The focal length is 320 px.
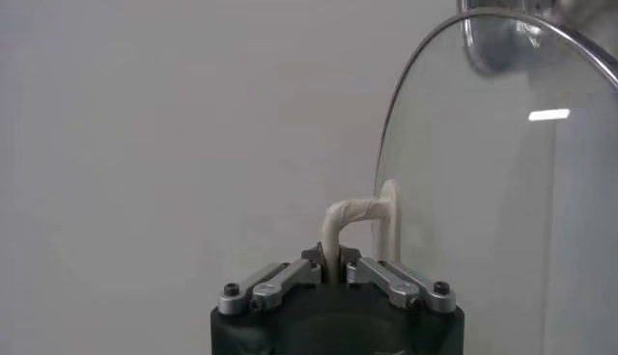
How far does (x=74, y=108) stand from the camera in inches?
22.96

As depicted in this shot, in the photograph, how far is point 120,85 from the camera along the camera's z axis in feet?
1.897

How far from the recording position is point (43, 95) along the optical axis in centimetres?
58.4

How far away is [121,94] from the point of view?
1.901 ft

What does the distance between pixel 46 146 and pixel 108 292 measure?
0.301 meters

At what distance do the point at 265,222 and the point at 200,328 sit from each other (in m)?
0.247

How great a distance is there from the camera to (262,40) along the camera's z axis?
1.830 feet

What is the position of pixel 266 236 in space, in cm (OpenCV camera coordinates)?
(-8.3, 10.7, 58.8)

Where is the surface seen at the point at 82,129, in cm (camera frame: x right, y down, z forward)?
(-42.5, -9.1, 58.6)

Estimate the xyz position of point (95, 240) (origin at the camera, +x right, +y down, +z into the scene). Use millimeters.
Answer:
(-412, 118, 601)

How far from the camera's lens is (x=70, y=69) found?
0.578 meters

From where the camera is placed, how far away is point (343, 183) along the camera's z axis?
0.574 m

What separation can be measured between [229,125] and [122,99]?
206 millimetres

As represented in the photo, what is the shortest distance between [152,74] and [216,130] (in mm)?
156

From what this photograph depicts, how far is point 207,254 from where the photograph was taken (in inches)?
23.47

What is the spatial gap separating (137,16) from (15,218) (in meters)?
0.448

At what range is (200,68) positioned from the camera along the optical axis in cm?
56.8

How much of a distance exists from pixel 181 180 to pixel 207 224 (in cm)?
9.4
